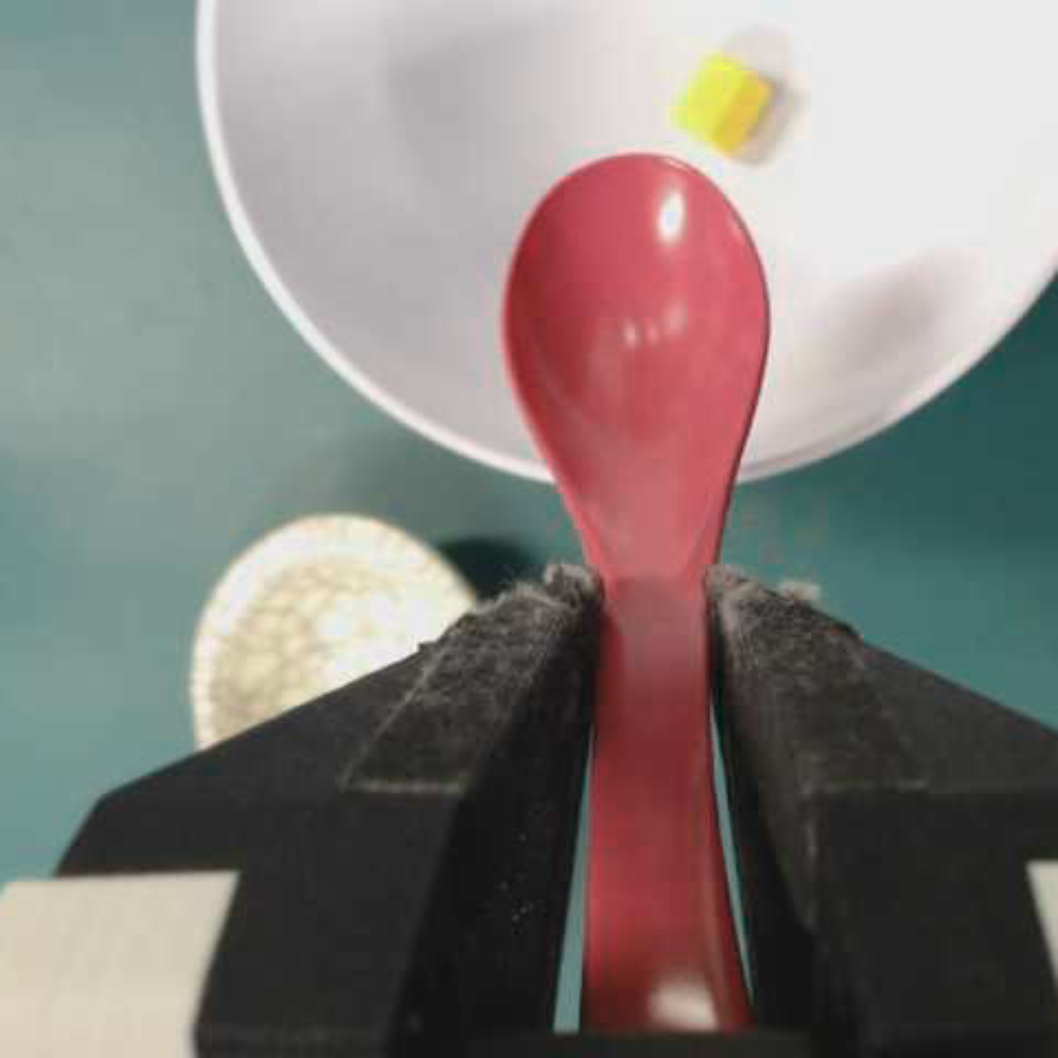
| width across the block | 1.4 centimetres |
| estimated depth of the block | 25.9 centimetres |
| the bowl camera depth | 25.8 centimetres |
